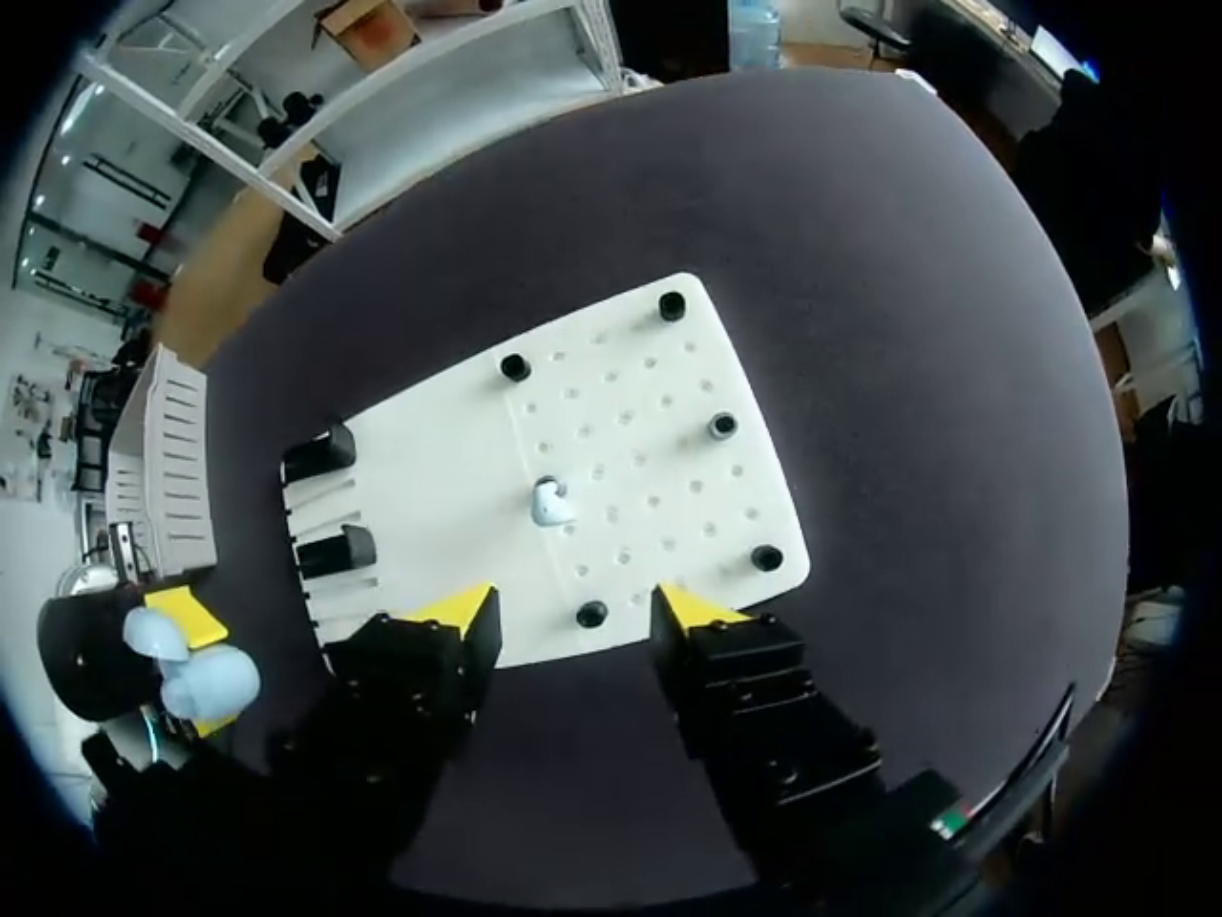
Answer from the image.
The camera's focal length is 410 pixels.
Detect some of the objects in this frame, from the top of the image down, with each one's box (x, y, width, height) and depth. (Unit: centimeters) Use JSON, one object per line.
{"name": "white metal shelf", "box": [334, 57, 275, 174], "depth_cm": 109.7}
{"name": "white plastic pegboard", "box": [284, 273, 526, 394], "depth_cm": 18.5}
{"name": "black cylindrical peg", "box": [659, 290, 26, 33], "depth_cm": 18.0}
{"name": "black cylindrical peg", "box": [500, 353, 31, 29], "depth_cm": 19.2}
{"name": "black cylindrical peg", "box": [750, 544, 35, 29], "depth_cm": 15.7}
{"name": "black cylindrical peg", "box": [577, 602, 32, 27], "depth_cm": 17.0}

